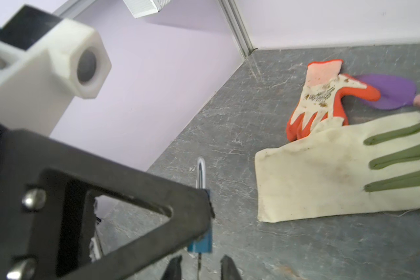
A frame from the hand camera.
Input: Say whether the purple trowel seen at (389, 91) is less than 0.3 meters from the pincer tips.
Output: nope
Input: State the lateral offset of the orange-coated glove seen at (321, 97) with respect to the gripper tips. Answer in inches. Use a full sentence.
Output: I need to move sideways to line up with the orange-coated glove seen at (321, 97), and the move is 9 inches to the right.
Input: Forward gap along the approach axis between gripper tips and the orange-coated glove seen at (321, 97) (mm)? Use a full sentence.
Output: Along the tool axis, the orange-coated glove seen at (321, 97) sits beyond the tool tip by 358 millimeters.
